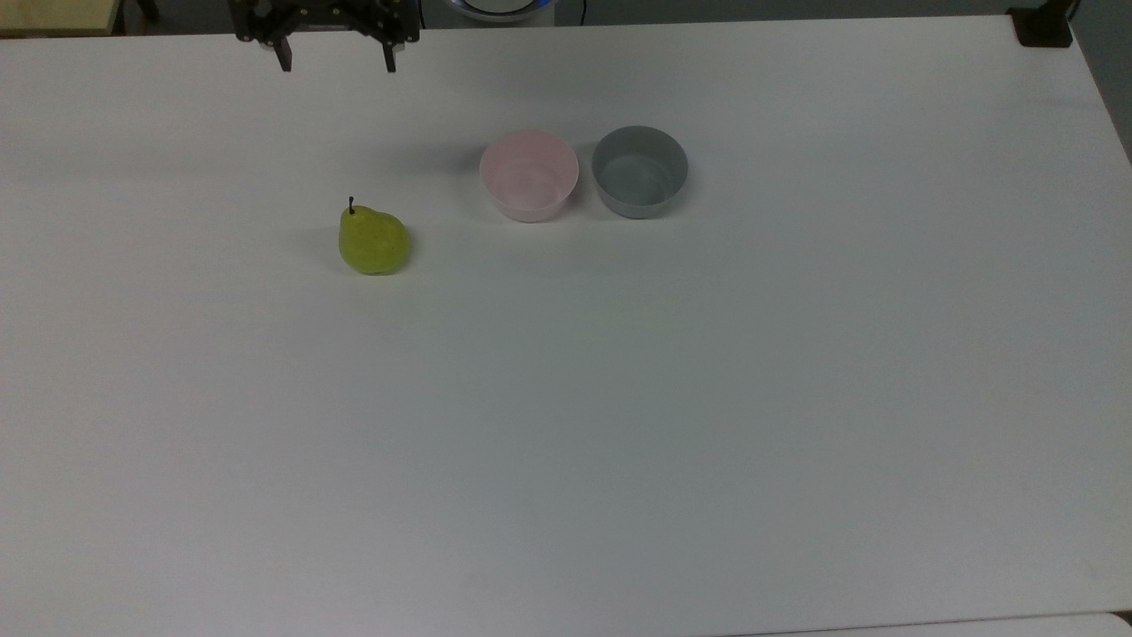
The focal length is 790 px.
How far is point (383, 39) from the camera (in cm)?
67.7
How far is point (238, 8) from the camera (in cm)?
63.5
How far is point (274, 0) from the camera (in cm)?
63.1
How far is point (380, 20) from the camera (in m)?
0.684
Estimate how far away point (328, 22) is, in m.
0.658
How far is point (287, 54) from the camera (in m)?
0.706
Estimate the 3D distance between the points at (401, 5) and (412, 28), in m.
0.028
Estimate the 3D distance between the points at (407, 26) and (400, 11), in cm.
1.8
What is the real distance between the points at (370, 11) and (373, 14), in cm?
0.3
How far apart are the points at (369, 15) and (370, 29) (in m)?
0.016
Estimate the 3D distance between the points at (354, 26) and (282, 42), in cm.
7.9
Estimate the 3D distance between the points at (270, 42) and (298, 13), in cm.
5.4
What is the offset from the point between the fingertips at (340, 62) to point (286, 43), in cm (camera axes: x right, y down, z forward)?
-4.2, -1.0, -2.0
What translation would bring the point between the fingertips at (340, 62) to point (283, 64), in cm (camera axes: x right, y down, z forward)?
-4.5, 0.8, -1.8
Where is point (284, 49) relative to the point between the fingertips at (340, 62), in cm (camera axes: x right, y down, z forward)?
-4.0, -0.2, -3.0
